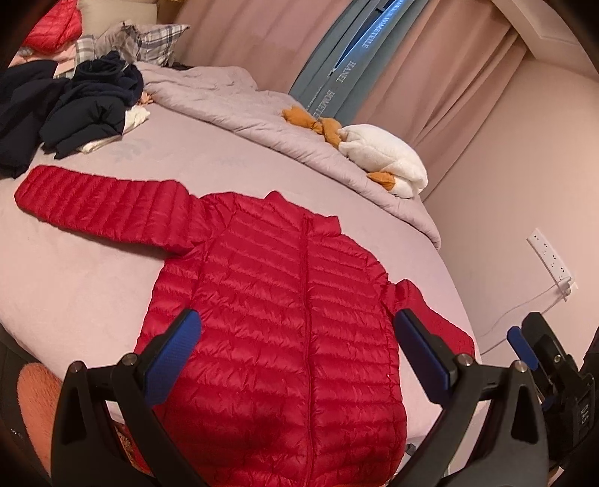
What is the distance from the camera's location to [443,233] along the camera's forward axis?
140.7 cm

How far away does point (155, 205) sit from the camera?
1.007ft

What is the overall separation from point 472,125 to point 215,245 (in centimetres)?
193.0

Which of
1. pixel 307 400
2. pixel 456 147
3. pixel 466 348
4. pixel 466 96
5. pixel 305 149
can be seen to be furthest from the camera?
pixel 456 147

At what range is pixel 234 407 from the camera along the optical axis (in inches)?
7.60

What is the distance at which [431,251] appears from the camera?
90.0 centimetres

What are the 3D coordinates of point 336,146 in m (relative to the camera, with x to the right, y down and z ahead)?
(0.162, -0.440, 0.950)

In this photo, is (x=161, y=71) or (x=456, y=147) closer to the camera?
(x=161, y=71)

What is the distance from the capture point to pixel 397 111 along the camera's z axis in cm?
127.8

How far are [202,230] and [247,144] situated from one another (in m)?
0.511

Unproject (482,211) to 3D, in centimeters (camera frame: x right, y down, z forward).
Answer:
(116.5, -21.4, 112.2)

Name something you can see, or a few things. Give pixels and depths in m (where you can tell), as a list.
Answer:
- red jacket [284,321]: 0.308 m
- bed [75,284]

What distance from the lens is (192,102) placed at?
0.669m

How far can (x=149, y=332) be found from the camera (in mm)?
208

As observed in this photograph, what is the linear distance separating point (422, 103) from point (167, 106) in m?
1.528

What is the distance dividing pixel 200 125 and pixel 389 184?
807mm

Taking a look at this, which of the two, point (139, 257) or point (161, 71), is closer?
point (139, 257)

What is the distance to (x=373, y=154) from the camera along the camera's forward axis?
91.7 cm
